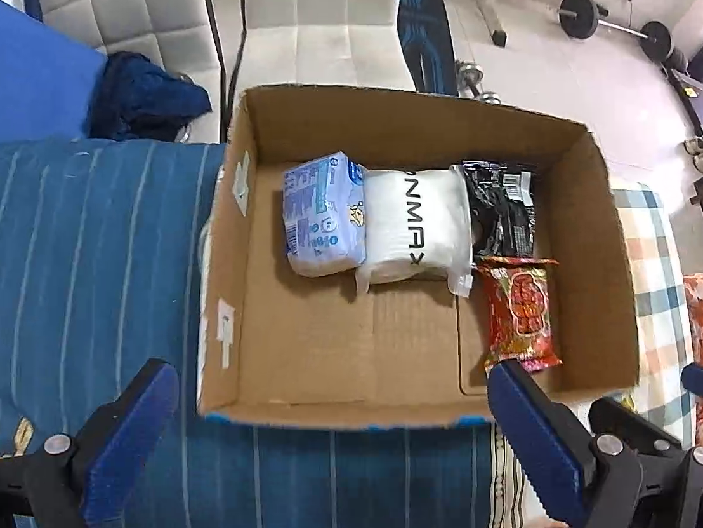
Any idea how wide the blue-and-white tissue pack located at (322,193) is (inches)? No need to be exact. The blue-and-white tissue pack located at (322,193): about 3 inches.
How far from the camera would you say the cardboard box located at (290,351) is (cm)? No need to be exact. 33 centimetres from the camera.
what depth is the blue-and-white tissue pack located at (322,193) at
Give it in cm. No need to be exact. Roughly 31 centimetres.
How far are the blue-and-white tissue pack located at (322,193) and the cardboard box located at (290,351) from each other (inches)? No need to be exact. About 5 inches, straight-line.
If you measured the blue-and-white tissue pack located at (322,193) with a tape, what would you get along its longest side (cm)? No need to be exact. Estimated 10 centimetres.
